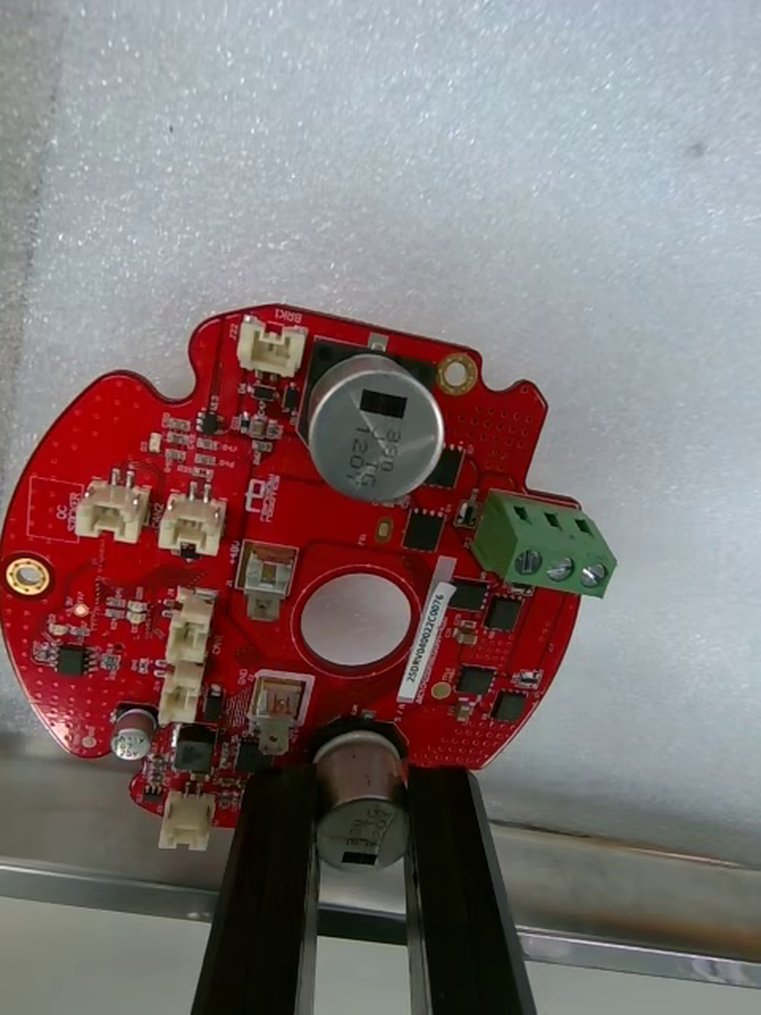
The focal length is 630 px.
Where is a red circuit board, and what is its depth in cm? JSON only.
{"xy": [87, 593], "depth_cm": 10.0}
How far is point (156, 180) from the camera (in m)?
0.10
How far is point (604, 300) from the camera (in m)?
0.11
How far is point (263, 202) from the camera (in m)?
0.10
